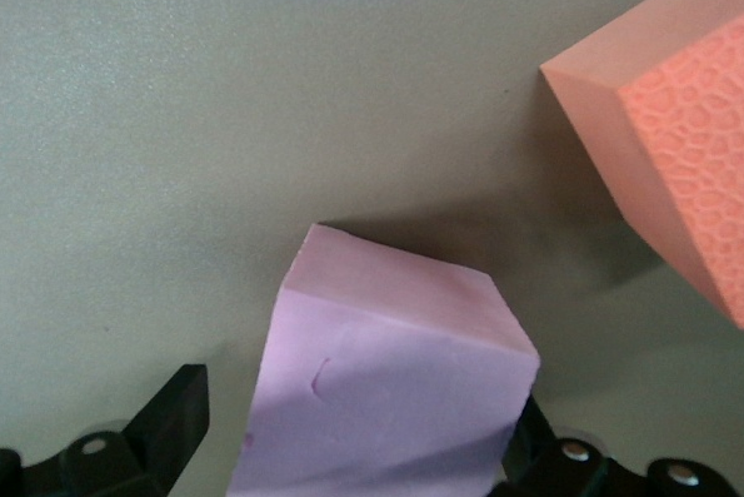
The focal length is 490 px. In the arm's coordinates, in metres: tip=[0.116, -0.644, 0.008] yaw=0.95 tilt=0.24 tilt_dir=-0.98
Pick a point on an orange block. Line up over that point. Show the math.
Orange block: at (668, 92)
Where the gripper would land: (357, 363)
Offset right in the image ≈ 0.068 m
Offset up in the image ≈ 0.103 m
Image right, in the arm's axes = (cos(yaw), sin(yaw)) = (cos(0.95), sin(0.95)) = (0.582, 0.813)
Image up, in the arm's axes = (-sin(yaw), cos(yaw)) = (-0.813, 0.582)
Move = offset right × image right + offset up × image up = 0.068 × (0.582, 0.813) + 0.103 × (-0.813, 0.582) = (-0.044, 0.115) m
Goal = tip + move = (0.116, -0.644) + (-0.044, 0.115) = (0.072, -0.529) m
Length of the move = √((-0.044)² + 0.115²) = 0.123 m
Lined up already (within 0.02 m)? 0.123 ≥ 0.02, so no
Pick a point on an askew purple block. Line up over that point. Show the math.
Askew purple block: at (398, 373)
Where the gripper would land: (357, 363)
Offset right in the image ≈ 0.019 m
Offset up in the image ≈ 0.039 m, ignoring height (the point only appears below the landing spot because of the viewpoint)
Image right, in the arm's axes = (cos(yaw), sin(yaw)) = (cos(0.95), sin(0.95)) = (0.582, 0.813)
Image up, in the arm's axes = (-sin(yaw), cos(yaw)) = (-0.813, 0.582)
Move = offset right × image right + offset up × image up = 0.019 × (0.582, 0.813) + 0.039 × (-0.813, 0.582) = (-0.021, 0.038) m
Goal = tip + move = (0.116, -0.644) + (-0.021, 0.038) = (0.095, -0.606) m
Length of the move = √((-0.021)² + 0.038²) = 0.043 m
Lined up already (within 0.02 m)? 0.043 ≥ 0.02, so no
